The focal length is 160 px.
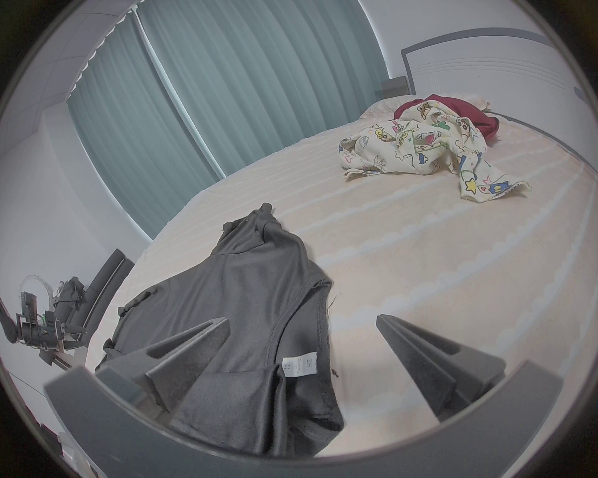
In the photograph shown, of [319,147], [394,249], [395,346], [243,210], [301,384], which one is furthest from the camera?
[319,147]

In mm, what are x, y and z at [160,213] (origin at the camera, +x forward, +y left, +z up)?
(1623, 1720, 326)

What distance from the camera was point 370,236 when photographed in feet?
0.640

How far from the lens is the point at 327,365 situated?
10.8 centimetres

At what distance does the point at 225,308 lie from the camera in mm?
197

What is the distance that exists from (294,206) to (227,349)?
0.893ft

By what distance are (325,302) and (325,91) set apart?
1.590m

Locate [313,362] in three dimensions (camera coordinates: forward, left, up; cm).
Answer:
(11.0, -1.2, -9.9)

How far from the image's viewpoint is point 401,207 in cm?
20.6

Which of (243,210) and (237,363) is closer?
(237,363)

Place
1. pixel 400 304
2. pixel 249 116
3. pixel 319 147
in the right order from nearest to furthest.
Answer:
1. pixel 400 304
2. pixel 319 147
3. pixel 249 116

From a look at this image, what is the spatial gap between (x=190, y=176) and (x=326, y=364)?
74.02 inches

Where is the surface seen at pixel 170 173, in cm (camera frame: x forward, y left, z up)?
(134.6, 134.1, 68.8)

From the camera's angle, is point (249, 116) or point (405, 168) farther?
point (249, 116)

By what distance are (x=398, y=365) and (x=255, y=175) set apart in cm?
81.3

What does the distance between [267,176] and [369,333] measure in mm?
620

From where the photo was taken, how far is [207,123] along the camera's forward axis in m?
1.114

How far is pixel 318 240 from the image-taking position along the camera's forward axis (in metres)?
0.229

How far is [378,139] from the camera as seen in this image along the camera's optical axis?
10.69 inches

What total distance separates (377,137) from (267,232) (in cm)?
31.5

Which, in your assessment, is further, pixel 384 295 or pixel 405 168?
pixel 405 168

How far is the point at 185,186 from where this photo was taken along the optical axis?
1.462m

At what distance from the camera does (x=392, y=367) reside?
0.093 m
